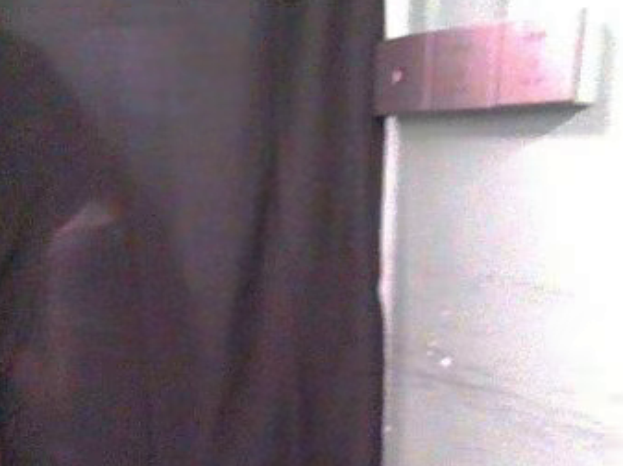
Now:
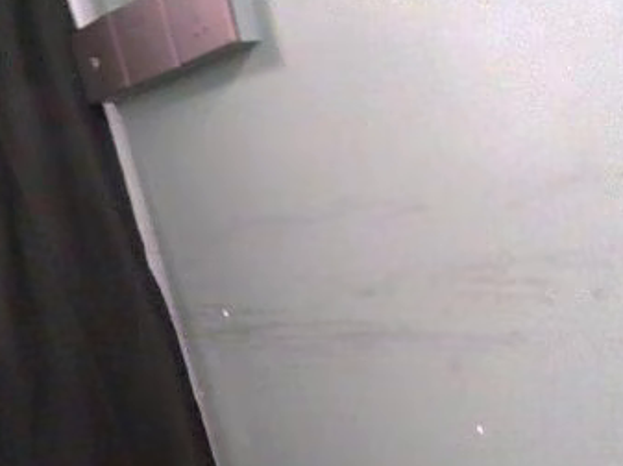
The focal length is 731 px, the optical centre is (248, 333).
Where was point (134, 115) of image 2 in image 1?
[414, 137]
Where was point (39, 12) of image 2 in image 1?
[354, 10]
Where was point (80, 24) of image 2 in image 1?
[391, 34]
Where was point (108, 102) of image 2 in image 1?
[392, 117]
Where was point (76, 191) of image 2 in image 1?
[333, 196]
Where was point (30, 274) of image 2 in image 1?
[263, 265]
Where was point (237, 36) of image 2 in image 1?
[573, 95]
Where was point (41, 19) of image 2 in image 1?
[354, 18]
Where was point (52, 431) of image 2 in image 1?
[234, 420]
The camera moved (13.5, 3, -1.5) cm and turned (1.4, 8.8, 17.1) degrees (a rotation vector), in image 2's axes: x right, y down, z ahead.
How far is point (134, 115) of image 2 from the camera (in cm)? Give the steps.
Match in image 1: (414, 137)
Lens distortion: small
Corrected for the turn = (414, 137) rotated by (-1.4, -8.8, -17.1) degrees = (240, 136)
Disparity in x = 240 - 134 = 106 px
Pixels from centre = 240 - 248 = -8 px
Depth = (focal length × move right - pixels from centre × move ahead) / disparity = (731 × 13.5 - (-8) × (-1.5)) / 106 = (9868.5 - 12) / 106 = 9856.5 / 106 = 93.0 cm
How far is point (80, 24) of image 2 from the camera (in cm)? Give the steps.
Match in image 1: (391, 34)
Lens distortion: small
Corrected for the turn = (391, 34) rotated by (-1.4, -8.8, -17.1) degrees = (188, 45)
Disparity in x = 188 - 80 = 108 px
Pixels from centre = 188 - 248 = -60 px
Depth = (focal length × move right - pixels from centre × move ahead) / disparity = (731 × 13.5 - (-60) × (-1.5)) / 108 = (9868.5 - 90) / 108 = 9778.5 / 108 = 90.5 cm
